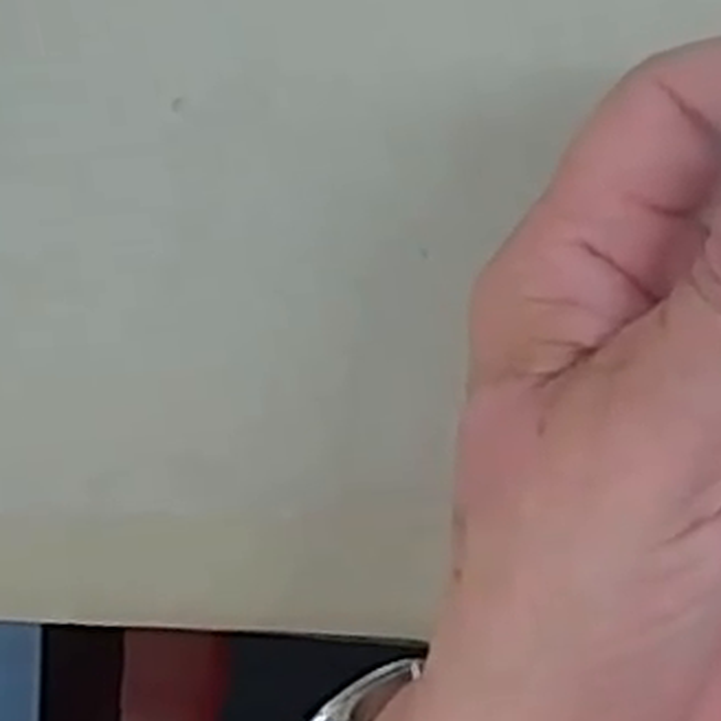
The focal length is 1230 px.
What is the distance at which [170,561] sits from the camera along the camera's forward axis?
271 mm

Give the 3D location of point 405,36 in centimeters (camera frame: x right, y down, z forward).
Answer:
(0.9, -6.8, 25.4)

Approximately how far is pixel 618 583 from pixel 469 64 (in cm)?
11.8

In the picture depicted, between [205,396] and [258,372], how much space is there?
0.01m

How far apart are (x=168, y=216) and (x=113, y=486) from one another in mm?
59

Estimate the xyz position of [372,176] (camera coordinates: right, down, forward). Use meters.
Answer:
(0.003, -0.039, 0.258)

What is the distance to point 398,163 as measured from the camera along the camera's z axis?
0.26 metres

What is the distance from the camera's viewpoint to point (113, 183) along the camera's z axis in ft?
0.88

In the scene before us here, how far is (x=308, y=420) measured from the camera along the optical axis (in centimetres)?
26.6

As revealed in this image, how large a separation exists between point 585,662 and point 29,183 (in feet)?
0.52

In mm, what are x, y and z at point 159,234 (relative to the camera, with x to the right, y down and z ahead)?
(-43, -28, 266)

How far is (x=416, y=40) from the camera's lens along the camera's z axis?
0.25 metres

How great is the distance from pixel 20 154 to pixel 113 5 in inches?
1.51

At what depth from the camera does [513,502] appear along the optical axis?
7.43 inches

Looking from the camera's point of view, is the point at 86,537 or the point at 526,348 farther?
the point at 86,537

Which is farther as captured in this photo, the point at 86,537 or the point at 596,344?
the point at 86,537

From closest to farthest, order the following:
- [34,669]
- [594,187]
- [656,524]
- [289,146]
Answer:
[656,524]
[594,187]
[289,146]
[34,669]

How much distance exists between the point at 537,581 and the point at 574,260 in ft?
0.17

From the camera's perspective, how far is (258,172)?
0.26 metres

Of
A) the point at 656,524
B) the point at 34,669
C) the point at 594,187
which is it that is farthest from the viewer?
the point at 34,669

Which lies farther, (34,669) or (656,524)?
(34,669)

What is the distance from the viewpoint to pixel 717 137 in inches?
7.73

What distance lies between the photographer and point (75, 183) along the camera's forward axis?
26.8cm
